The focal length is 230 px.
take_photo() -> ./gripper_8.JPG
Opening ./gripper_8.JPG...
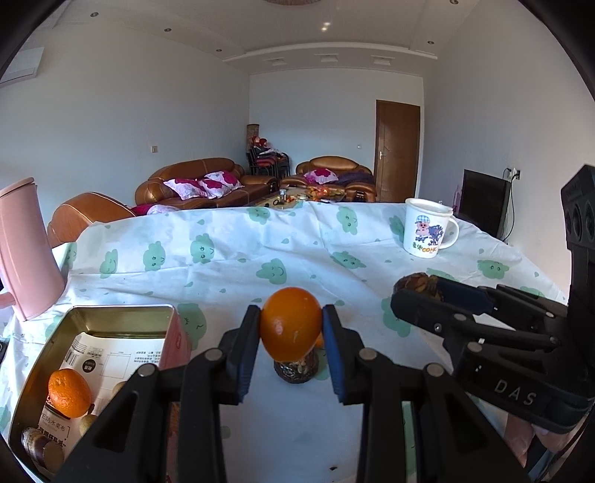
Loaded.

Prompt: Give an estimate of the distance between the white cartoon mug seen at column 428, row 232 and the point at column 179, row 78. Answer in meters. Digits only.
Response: 3.59

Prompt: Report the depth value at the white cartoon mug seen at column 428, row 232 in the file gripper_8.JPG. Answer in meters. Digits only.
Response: 0.35

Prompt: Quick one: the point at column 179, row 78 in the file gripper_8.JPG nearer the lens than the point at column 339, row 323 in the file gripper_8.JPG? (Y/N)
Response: N

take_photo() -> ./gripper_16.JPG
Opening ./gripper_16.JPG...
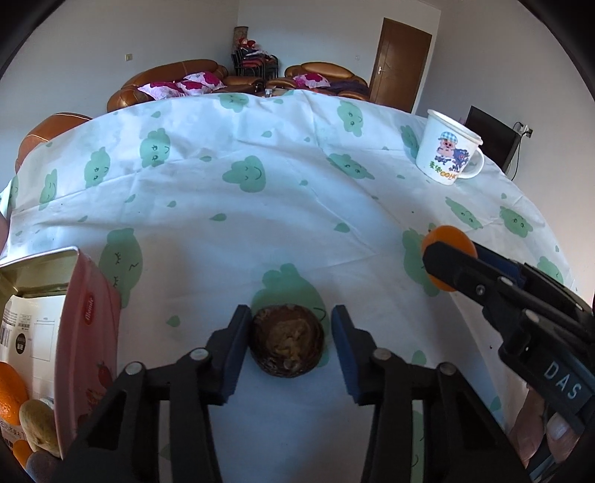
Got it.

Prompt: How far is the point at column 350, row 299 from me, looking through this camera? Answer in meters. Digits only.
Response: 0.14

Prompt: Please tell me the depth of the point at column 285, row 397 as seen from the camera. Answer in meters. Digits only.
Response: 0.10

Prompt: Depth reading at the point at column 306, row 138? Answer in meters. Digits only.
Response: 0.28

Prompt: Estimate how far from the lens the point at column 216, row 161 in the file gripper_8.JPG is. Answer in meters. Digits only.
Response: 3.18

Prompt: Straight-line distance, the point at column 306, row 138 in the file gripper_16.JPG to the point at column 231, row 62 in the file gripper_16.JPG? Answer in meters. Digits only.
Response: 4.20

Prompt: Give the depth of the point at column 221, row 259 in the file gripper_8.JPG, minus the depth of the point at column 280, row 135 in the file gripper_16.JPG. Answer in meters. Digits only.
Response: 0.09

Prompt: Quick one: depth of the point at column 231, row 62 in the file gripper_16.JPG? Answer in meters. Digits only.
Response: 2.81

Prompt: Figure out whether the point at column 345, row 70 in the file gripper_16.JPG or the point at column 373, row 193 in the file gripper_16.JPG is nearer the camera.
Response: point at column 373, row 193 in the file gripper_16.JPG

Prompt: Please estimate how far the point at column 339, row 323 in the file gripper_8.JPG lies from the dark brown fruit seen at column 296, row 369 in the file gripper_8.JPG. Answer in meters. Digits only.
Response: 0.09

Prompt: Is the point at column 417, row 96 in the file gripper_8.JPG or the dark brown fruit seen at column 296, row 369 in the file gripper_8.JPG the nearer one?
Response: dark brown fruit seen at column 296, row 369 in the file gripper_8.JPG

